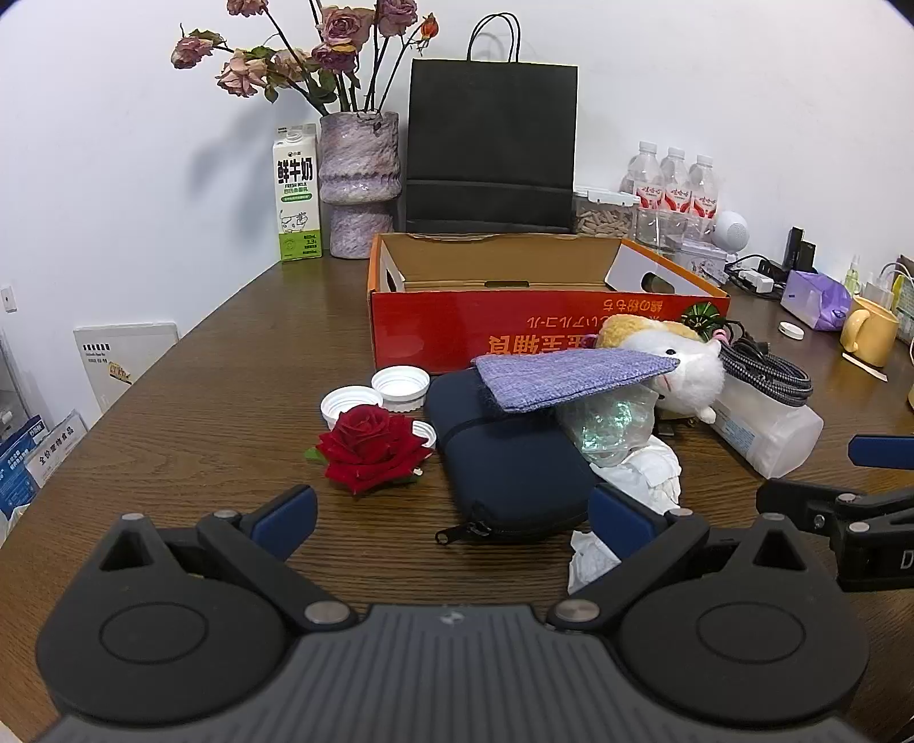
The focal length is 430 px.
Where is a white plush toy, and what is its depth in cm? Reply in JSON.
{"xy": [693, 385], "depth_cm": 22.5}
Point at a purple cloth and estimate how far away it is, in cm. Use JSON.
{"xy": [521, 383], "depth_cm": 23.0}
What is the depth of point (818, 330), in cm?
48.6
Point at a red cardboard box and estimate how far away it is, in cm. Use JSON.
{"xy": [449, 300], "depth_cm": 30.4}
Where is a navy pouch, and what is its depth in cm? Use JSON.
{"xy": [521, 483], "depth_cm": 20.2}
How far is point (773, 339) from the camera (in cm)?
44.0
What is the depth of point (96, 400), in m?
0.963
